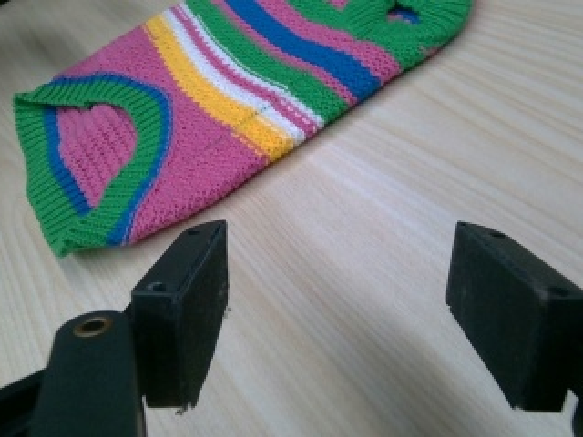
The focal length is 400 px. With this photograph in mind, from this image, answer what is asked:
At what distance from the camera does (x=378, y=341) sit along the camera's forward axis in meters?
0.13

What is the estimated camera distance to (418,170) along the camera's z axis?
165 mm

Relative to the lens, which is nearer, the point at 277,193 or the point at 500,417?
the point at 500,417

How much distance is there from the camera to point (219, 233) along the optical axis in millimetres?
92

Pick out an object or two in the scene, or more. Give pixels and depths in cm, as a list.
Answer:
- sweater [215, 101]: 20.7 cm

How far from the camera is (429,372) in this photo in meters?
0.12

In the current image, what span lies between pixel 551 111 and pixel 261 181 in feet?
0.42

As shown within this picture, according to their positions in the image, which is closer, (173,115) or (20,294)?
(20,294)

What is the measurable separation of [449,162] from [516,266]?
0.10 m

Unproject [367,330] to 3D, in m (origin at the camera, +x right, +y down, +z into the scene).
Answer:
(0.026, 0.039, 0.137)

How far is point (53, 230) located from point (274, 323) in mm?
114

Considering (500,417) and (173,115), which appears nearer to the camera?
(500,417)

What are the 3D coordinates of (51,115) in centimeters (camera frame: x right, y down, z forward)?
(-14.5, -6.3, 24.2)

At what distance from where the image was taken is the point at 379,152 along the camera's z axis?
0.17 meters

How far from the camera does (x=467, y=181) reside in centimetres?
15.7

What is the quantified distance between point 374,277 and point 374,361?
0.098ft

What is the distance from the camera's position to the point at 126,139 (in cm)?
21.5

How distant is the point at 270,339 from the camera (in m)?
0.14
